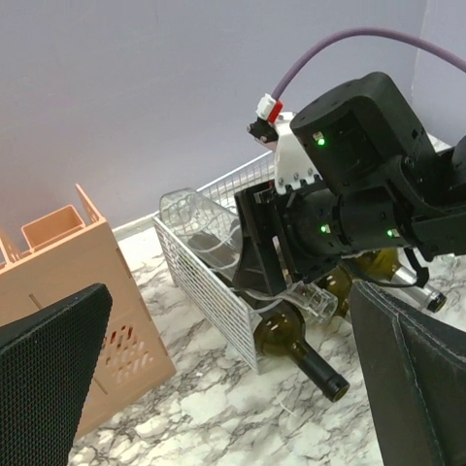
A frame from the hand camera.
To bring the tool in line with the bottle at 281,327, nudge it right.
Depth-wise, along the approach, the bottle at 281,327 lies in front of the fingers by 6.3 in.
